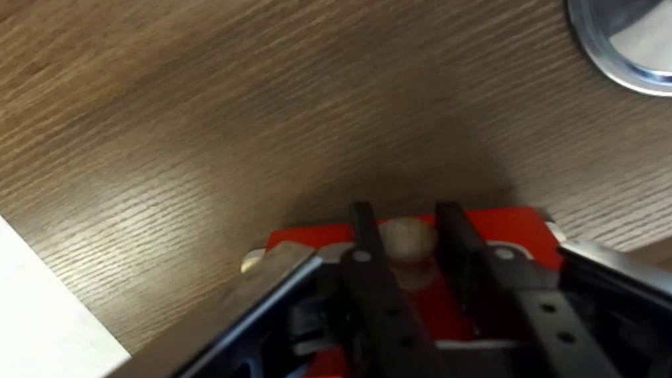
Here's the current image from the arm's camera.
**What's the camera's distance to the round wooden knob at pixel column 406, row 241?**
17.1 cm

**Which of these two is further from the camera: point column 252, row 55, point column 17, row 348?**
Point column 17, row 348

**Depth of point column 524, row 121 from the viewer?**
19.6 cm

**I want to know how far point column 306, row 308 is from the camera.**
12.3 cm

**What's the depth to point column 328, row 276?**
12.8 cm

**What depth does the camera see point column 517, row 72 at?**
18.7 cm

**Quick one: depth of point column 389, row 170?**
21.0 cm

